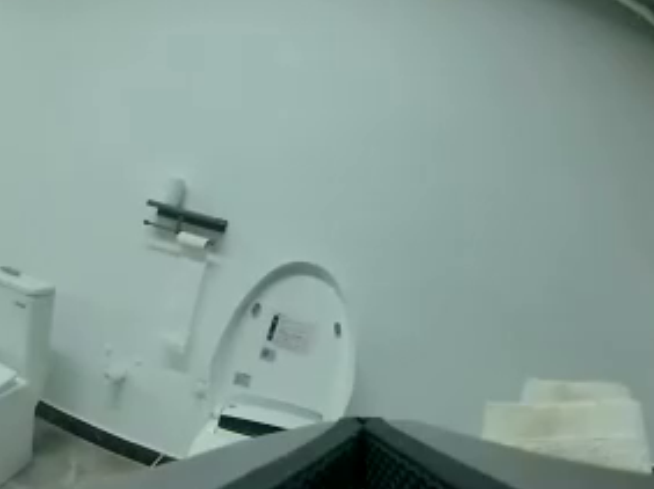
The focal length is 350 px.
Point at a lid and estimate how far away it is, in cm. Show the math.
Position in the image: (288, 358)
Edges: (219, 344), (353, 344)
Apparent size = 353 − 219 = 134 px
Actual size ≈ 42.9 cm
Distance = focal length × actual size / apparent size = 350 × 42.9 / 134 = 112.1 cm
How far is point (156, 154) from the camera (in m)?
1.23
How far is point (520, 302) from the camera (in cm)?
126.4
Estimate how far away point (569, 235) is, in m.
1.27
